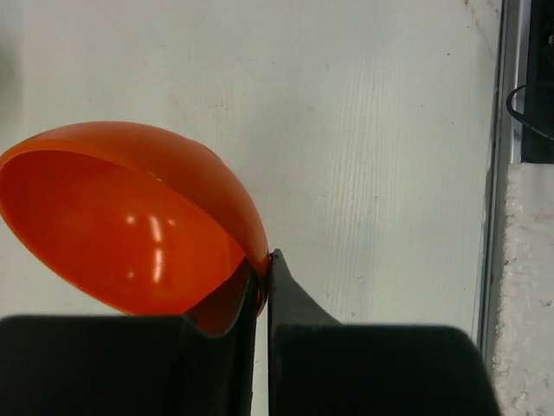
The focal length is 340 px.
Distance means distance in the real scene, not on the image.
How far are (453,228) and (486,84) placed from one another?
0.130 metres

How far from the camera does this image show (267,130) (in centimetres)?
29.3

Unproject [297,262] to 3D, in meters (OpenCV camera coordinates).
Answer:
(0.013, 0.045, 0.298)

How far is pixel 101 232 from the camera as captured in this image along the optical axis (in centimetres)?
16.4

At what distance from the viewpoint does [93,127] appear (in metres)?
0.108

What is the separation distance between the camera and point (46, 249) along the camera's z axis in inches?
5.88

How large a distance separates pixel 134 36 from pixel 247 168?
0.486 ft

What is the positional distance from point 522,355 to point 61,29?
0.494 metres

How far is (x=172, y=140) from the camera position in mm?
114

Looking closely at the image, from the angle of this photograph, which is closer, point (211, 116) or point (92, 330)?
point (92, 330)

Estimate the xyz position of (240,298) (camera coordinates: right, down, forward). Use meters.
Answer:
(-0.011, 0.022, 0.086)

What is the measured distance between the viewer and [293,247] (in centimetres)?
29.8

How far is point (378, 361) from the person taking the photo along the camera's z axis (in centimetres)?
3.3

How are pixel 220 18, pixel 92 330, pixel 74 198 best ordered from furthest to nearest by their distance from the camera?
pixel 220 18 → pixel 74 198 → pixel 92 330

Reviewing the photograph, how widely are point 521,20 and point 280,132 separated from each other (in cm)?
23.0

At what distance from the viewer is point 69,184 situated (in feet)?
0.479

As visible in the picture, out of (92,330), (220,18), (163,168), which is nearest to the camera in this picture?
(92,330)

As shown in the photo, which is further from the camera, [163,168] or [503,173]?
[503,173]

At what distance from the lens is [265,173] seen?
294 millimetres

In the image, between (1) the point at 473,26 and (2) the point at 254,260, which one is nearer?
(2) the point at 254,260

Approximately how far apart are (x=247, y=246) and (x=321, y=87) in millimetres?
220

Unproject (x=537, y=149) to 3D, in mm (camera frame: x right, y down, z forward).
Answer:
(222, -53, 291)

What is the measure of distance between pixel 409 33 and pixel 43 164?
0.294m
